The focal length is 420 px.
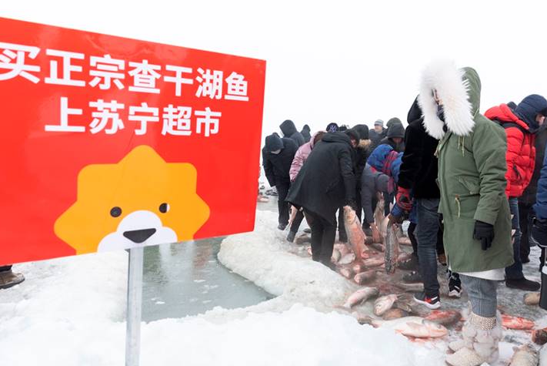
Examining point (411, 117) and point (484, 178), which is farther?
point (411, 117)

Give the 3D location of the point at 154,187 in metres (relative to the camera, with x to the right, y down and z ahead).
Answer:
(-0.49, 0.02, 1.72)

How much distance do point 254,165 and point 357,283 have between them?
321 cm

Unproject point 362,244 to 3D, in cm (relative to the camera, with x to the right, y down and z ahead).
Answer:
(117, 81, 545)

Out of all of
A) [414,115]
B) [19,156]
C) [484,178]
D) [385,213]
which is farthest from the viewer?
[385,213]

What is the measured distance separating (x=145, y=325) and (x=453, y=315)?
2.67 m

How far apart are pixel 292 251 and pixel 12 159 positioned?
17.1 ft

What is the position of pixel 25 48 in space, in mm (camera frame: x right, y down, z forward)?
(-844, -456, 1426)

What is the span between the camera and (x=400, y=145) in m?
5.93

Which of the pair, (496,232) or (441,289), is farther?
(441,289)

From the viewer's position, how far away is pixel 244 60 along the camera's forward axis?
1.92m

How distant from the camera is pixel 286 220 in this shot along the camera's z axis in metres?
7.79

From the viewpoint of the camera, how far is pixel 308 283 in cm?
449

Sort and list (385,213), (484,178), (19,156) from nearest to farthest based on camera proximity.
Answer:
(19,156), (484,178), (385,213)

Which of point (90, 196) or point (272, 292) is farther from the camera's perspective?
point (272, 292)

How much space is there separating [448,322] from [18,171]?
3.51 m

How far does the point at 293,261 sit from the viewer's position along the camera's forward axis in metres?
5.23

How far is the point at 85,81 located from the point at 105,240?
1.99 feet

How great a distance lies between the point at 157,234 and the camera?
1.73 metres

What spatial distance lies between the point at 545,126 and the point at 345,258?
294cm

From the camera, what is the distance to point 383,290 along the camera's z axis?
4.68 m

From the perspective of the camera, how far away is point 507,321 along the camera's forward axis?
12.0 ft

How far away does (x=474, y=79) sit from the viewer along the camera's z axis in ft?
9.50
